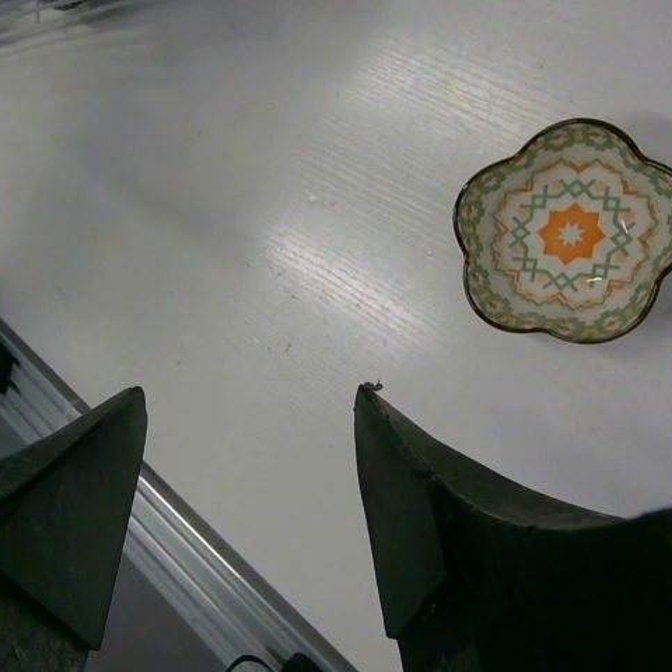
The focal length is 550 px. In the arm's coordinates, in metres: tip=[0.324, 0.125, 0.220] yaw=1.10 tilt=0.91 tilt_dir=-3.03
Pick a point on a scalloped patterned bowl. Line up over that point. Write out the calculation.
Scalloped patterned bowl: at (571, 227)
Going straight down, the gripper lands at: (469, 319)
Offset right in the picture ≈ 0.049 m
Offset up in the picture ≈ 0.052 m
Picture right, in the arm's axes = (cos(yaw), sin(yaw)) = (cos(1.10), sin(1.10)) = (0.454, 0.891)
Picture up, in the arm's axes = (-sin(yaw), cos(yaw)) = (-0.891, 0.454)
Move = offset right · picture right + offset up · picture up = 0.049 · (0.454, 0.891) + 0.052 · (-0.891, 0.454) = (-0.024, 0.067) m
Goal = tip + move = (0.324, 0.125) + (-0.024, 0.067) = (0.300, 0.192) m
Distance to move = √((-0.024)² + 0.067²) = 0.071 m
Already lined up (within 0.02 m)? 0.071 ≥ 0.02, so no
